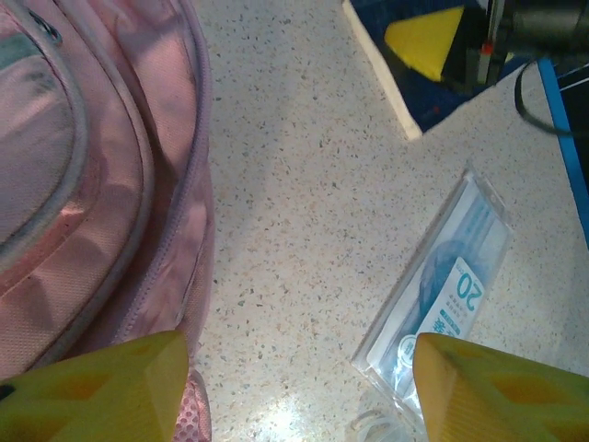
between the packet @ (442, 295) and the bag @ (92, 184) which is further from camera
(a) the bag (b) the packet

(b)

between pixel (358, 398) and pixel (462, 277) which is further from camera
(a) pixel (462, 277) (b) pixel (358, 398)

(a)

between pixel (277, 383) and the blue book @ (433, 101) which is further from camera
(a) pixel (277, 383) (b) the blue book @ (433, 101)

(b)

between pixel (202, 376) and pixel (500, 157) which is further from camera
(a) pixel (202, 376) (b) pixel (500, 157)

(b)

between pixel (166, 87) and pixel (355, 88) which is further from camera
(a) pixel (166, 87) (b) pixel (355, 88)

(b)

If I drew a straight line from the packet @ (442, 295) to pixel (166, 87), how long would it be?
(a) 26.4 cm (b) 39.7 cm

(a)

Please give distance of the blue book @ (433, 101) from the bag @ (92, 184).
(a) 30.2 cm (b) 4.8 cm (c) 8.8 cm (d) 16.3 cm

(a)

